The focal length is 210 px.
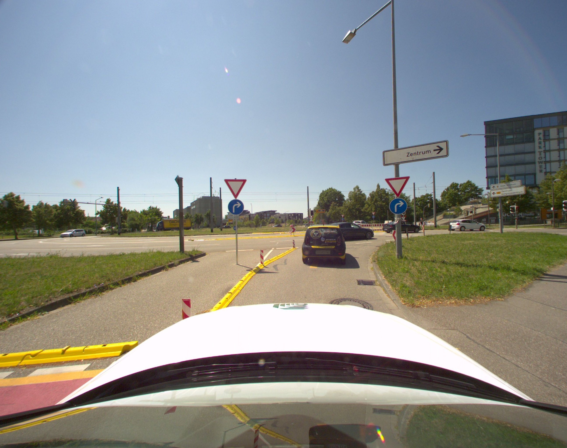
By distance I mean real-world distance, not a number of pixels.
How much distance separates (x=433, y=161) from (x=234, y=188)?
7.40 m

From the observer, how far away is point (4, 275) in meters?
6.39

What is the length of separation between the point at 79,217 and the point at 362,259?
70863 mm

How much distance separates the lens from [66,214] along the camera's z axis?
5335cm

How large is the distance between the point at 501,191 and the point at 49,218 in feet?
290

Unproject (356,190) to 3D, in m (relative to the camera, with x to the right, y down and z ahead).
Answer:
(22.71, -10.34, 69.58)

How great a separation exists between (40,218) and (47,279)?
73.2 meters

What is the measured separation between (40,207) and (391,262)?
268 ft

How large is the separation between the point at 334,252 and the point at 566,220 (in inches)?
1156

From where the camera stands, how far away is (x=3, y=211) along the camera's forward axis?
30.5 feet

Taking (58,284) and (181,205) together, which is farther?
(181,205)

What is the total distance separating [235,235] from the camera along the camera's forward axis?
81.9ft

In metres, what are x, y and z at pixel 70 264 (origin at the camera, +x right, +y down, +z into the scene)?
(-8.11, 1.54, 7.95)

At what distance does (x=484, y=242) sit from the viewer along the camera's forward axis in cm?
1230

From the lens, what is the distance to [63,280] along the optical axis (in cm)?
537

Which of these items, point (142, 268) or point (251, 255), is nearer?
point (142, 268)

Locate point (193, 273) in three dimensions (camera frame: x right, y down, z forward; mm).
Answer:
(-2921, 1574, 6623)

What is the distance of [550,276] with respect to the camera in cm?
547

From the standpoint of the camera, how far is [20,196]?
43.6m

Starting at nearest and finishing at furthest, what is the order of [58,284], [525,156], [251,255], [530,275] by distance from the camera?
[58,284], [530,275], [251,255], [525,156]

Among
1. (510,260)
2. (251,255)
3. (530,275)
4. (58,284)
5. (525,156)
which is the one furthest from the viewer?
(525,156)

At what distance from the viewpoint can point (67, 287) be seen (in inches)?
181

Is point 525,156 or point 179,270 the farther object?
point 525,156
